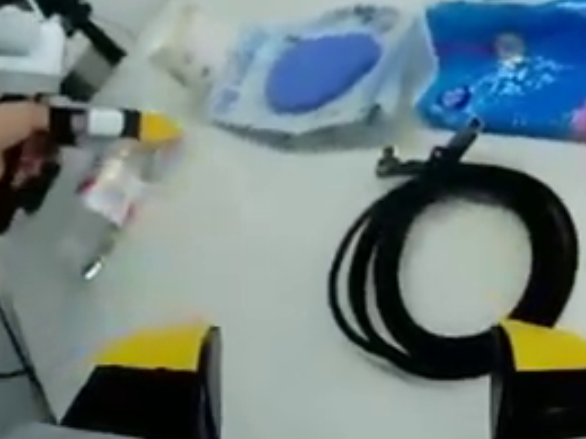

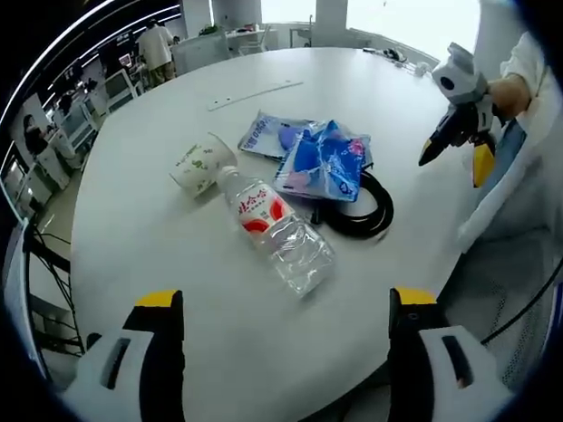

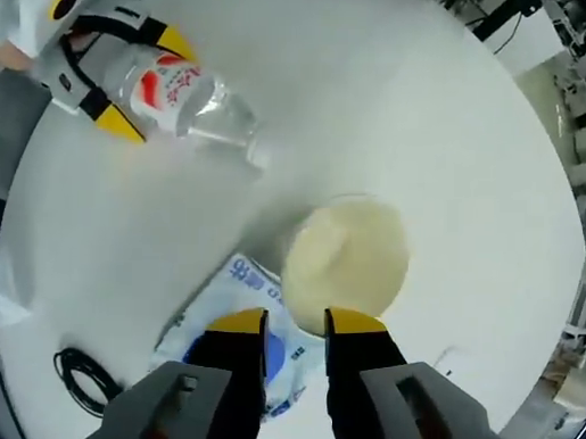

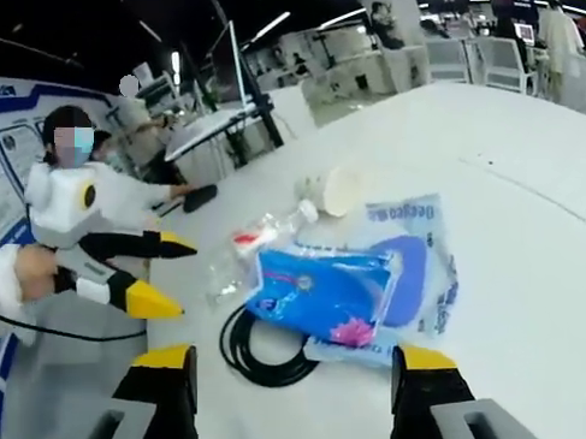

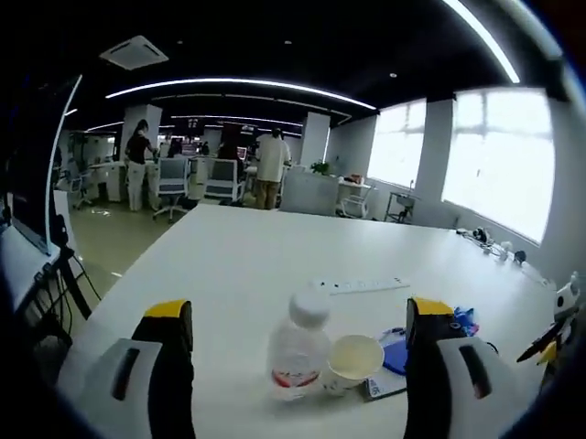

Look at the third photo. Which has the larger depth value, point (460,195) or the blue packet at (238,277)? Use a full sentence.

Ranking point (460,195) and the blue packet at (238,277) by depth, the farther comes out as point (460,195).

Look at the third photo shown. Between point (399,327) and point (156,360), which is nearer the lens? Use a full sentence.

Comparing point (156,360) with point (399,327), the nearer to the camera is point (156,360).

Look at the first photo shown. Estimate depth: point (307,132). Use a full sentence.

Seen from the camera, point (307,132) lies at a depth of 307 millimeters.

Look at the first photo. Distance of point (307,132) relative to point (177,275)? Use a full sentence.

The direct distance between point (177,275) and point (307,132) works out to 142 millimeters.

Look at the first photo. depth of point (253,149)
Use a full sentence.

From the lens, point (253,149) is about 361 millimeters away.

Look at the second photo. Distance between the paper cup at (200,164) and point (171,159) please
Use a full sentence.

Point (171,159) lies at a distance from the paper cup at (200,164) of about 143 millimeters.

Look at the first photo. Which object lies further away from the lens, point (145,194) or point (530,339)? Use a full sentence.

Depth comparison of point (145,194) and point (530,339): the farther is point (145,194).

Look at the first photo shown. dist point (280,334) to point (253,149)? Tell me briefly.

Straight-line distance, point (280,334) to point (253,149): 158 millimeters.

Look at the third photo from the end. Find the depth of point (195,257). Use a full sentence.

From the look of it, point (195,257) is 180 millimeters from the camera.

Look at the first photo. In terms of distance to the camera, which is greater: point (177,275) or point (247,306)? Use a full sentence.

Checking point (177,275) against point (247,306), the farther from the camera turns out to be point (177,275).

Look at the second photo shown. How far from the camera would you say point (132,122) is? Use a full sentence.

Point (132,122) lies at roughly 450 millimeters from the camera.

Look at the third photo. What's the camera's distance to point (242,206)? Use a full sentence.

The distance from the camera to point (242,206) is 185 millimeters.

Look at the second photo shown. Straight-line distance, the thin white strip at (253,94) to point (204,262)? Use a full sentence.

From the thin white strip at (253,94) to point (204,262) it is 441 millimeters.

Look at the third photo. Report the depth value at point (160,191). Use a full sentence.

The depth at point (160,191) is 176 millimeters.

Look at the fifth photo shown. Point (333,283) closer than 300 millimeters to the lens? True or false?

False

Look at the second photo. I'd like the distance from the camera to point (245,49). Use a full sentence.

The z-distance from the camera to point (245,49) is 1965 millimeters.

